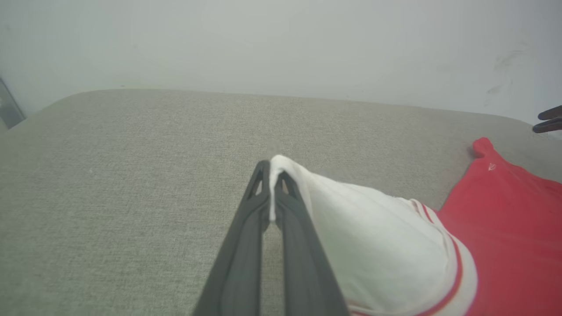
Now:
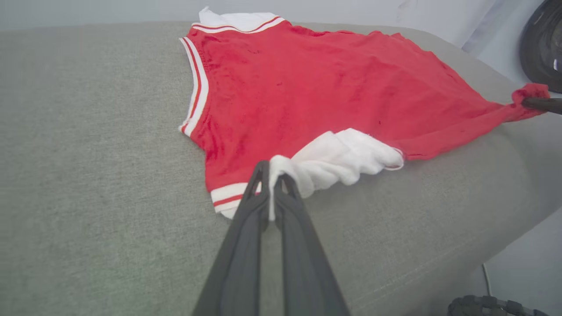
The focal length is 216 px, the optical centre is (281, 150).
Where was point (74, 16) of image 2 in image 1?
[179, 77]
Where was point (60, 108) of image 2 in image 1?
[156, 182]
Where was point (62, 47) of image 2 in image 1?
[167, 113]
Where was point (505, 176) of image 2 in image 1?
out of view
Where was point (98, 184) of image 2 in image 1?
[175, 287]
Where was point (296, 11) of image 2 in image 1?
[373, 89]
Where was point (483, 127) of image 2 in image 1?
out of view
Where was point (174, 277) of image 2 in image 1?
out of view
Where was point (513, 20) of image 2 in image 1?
out of view
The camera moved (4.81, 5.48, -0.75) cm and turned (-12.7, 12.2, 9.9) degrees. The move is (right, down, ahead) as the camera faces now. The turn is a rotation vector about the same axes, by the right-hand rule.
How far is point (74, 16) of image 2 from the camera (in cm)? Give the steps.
Match in image 1: (179, 77)
Lens distortion: too large to triangulate
Estimated depth ≈ 45.4 cm
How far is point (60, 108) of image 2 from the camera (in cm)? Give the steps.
Match in image 1: (156, 182)
Lens distortion: too large to triangulate
Estimated depth ≈ 20.2 cm
